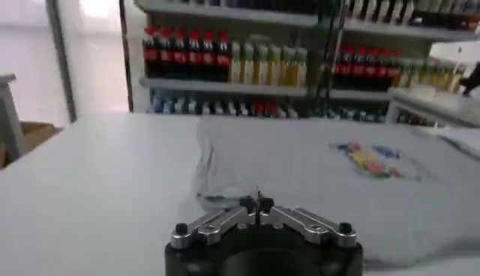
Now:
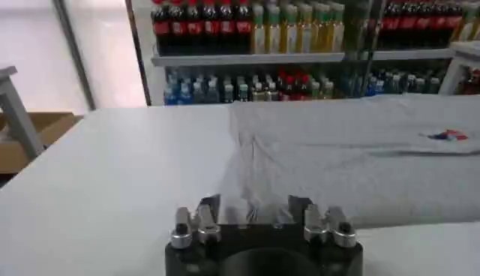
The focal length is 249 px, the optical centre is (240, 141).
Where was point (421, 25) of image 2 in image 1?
[369, 73]
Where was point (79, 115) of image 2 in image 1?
[59, 126]
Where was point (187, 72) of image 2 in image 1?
[170, 94]
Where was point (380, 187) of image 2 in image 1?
[291, 169]
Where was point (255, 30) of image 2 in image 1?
[232, 63]
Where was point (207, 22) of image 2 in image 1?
[191, 54]
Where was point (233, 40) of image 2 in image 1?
[213, 71]
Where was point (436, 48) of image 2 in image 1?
[379, 92]
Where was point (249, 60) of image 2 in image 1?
[226, 88]
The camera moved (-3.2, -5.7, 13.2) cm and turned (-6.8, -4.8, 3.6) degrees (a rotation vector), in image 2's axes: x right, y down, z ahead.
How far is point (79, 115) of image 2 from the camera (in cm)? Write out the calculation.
Match in image 1: (59, 126)
Lens distortion: small
Without the rotation = (59, 126) rotated by (6.8, 4.8, -3.6) degrees = (86, 108)
Parallax in x = 86 - 79 = 7 px, too small to triangulate
Depth by eye ≈ 187.1 cm
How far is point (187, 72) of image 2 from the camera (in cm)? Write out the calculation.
Match in image 1: (170, 94)
Lens distortion: small
Without the rotation = (170, 94) rotated by (6.8, 4.8, -3.6) degrees = (187, 68)
Parallax in y = 68 - 72 = -4 px, too small to triangulate
Depth by eye ≈ 132.0 cm
